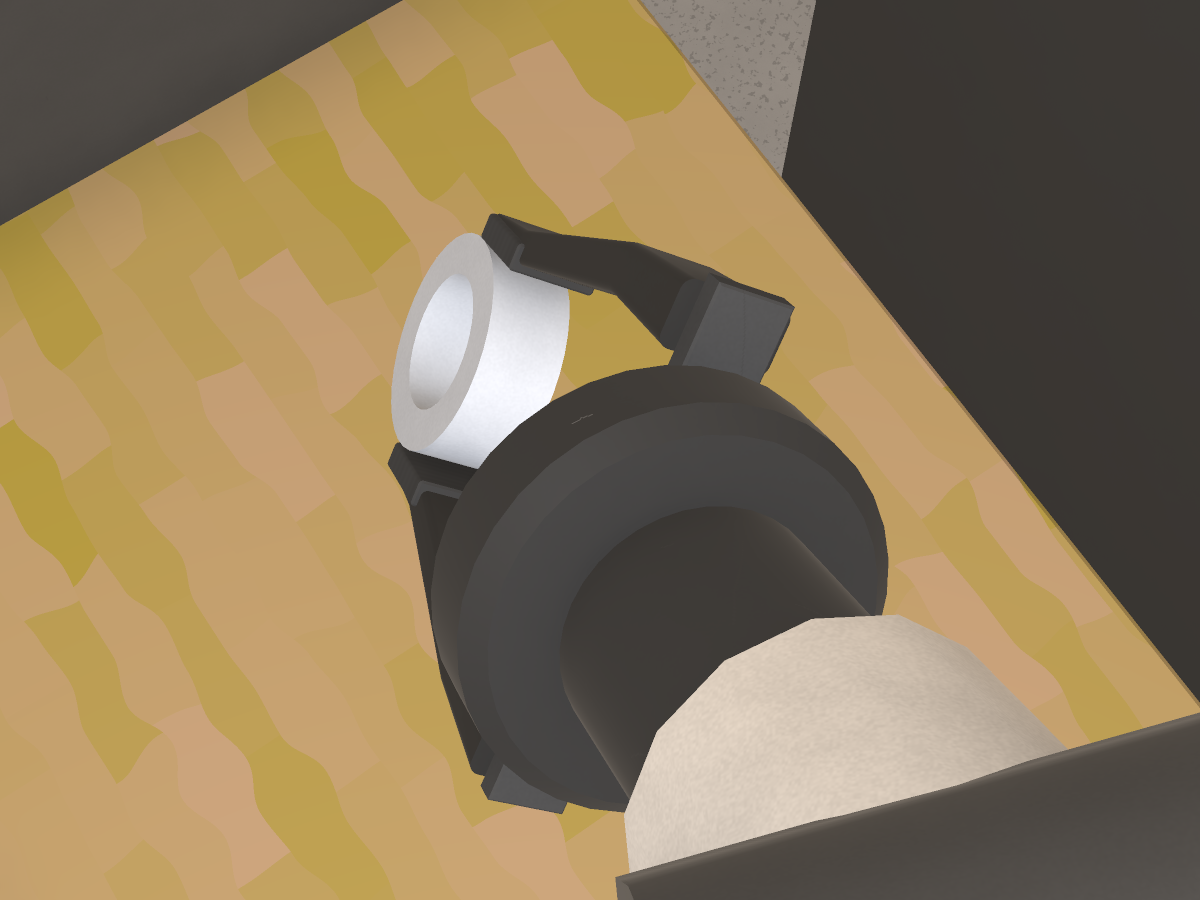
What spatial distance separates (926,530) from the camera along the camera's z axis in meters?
0.725

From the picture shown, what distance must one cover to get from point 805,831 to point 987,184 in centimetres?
79.2

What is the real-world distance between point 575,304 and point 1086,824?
1.717ft

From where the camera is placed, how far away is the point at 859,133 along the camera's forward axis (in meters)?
1.112

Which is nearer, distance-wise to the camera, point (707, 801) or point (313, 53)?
point (707, 801)

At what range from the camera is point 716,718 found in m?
0.297

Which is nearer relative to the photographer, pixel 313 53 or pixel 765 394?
pixel 765 394

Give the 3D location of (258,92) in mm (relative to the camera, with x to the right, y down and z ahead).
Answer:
(-127, -133, 783)

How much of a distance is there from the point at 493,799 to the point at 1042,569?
0.364 m

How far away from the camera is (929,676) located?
0.294m

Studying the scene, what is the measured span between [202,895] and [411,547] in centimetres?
13.4

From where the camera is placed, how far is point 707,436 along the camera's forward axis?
1.159 ft

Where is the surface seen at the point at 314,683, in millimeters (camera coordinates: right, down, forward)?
(-95, 78, 702)

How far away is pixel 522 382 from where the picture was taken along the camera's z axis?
0.459m

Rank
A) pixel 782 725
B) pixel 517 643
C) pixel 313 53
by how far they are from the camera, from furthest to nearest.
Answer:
pixel 313 53
pixel 517 643
pixel 782 725

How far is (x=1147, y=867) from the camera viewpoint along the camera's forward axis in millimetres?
236

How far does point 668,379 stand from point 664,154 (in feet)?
1.389

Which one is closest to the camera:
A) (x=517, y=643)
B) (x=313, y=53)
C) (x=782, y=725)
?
(x=782, y=725)

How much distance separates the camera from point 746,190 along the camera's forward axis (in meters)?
0.771

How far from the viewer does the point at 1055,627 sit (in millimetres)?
713

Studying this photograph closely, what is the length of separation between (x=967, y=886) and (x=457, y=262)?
0.271 metres

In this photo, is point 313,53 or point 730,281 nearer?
point 730,281

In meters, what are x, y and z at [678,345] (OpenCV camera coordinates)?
(0.014, -0.019, 0.379)
